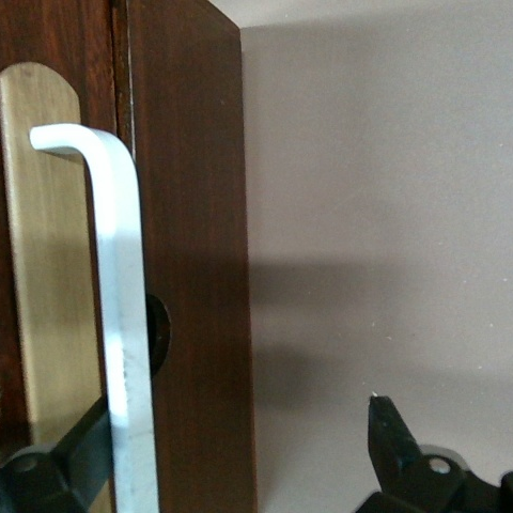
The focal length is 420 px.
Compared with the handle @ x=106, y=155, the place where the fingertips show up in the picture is lower.
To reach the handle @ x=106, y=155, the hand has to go left.
